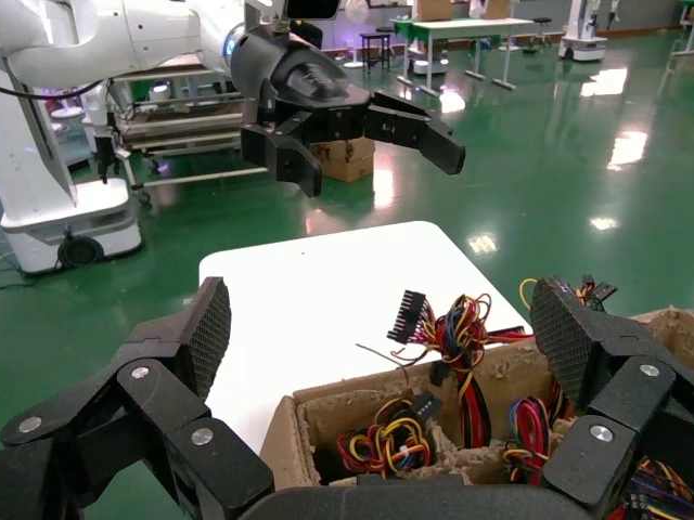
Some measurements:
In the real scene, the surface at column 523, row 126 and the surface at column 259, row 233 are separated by 243 centimeters, point to point.
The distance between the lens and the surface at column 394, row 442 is 34 centimeters.
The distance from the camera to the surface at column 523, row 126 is 375 centimeters.
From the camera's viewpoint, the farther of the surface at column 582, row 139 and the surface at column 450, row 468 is the surface at column 582, row 139.
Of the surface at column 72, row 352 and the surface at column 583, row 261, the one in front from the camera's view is the surface at column 72, row 352.
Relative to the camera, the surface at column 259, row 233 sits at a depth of 249 centimeters.
